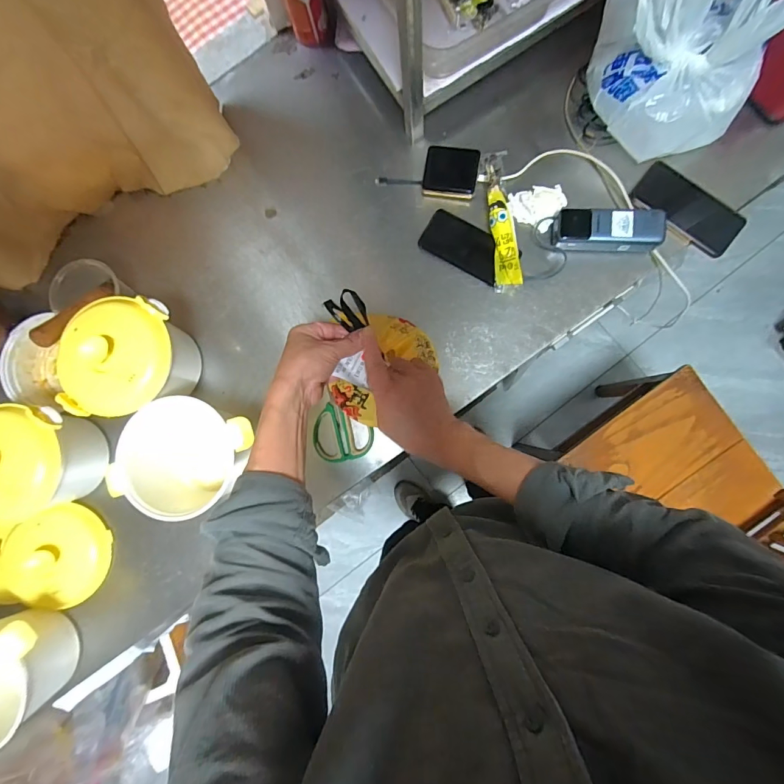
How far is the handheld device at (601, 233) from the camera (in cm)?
64.3
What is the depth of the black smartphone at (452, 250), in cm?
67.3
